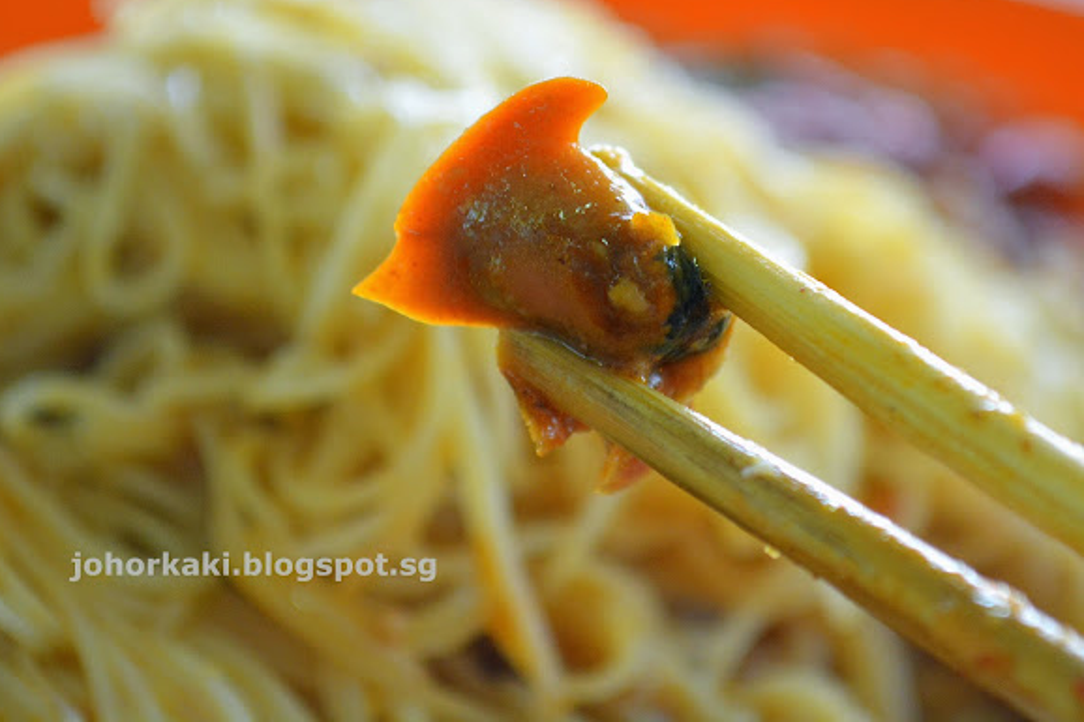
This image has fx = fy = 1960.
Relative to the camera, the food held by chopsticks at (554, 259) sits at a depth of 137 mm.
